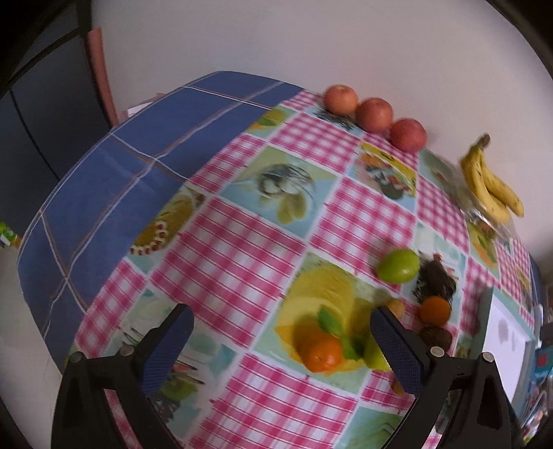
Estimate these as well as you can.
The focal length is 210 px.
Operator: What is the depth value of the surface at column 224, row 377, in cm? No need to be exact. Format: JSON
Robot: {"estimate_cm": 16}
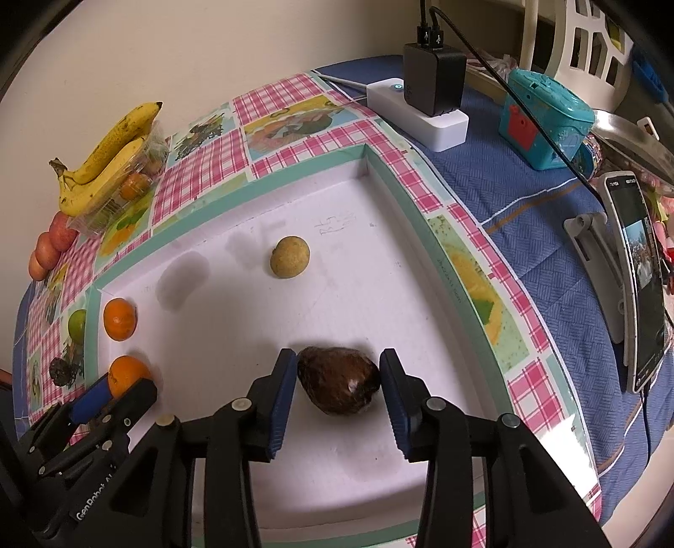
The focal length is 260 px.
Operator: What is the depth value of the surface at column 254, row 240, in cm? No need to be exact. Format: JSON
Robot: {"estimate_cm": 18}
